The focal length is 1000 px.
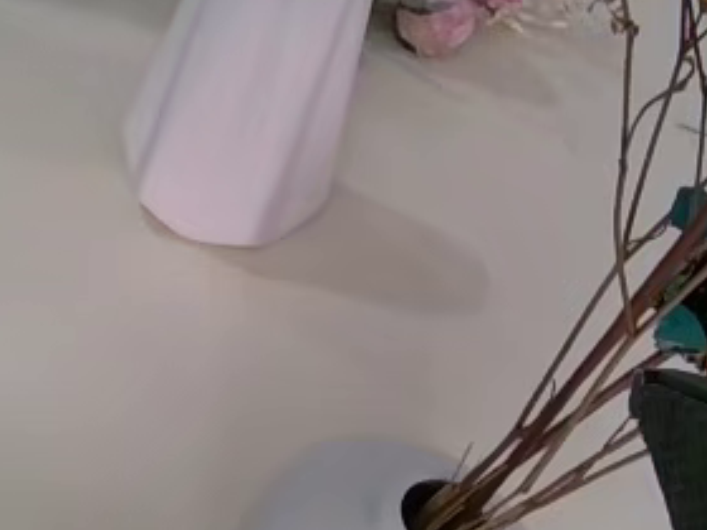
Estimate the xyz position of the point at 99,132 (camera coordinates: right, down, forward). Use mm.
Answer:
(-100, -53, 391)

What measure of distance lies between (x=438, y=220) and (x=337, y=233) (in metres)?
0.05

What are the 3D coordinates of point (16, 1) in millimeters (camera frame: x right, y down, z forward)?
(-146, -115, 427)

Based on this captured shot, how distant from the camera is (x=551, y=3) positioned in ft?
1.90

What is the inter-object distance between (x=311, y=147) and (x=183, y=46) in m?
0.06

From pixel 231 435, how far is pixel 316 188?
103mm

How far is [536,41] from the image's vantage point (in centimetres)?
54.9

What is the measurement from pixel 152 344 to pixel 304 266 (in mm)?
74

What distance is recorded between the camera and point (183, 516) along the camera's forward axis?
0.945 feet

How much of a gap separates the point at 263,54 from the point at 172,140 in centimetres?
4.7

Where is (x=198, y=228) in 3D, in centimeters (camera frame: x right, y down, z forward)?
(-5.6, -1.3, 36.0)

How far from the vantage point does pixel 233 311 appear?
1.159 feet

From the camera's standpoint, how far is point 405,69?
0.49m

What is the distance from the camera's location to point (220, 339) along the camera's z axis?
13.50 inches

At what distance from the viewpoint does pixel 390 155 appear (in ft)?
1.46

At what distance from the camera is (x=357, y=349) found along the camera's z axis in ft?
1.19

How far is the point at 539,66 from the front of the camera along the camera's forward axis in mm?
533
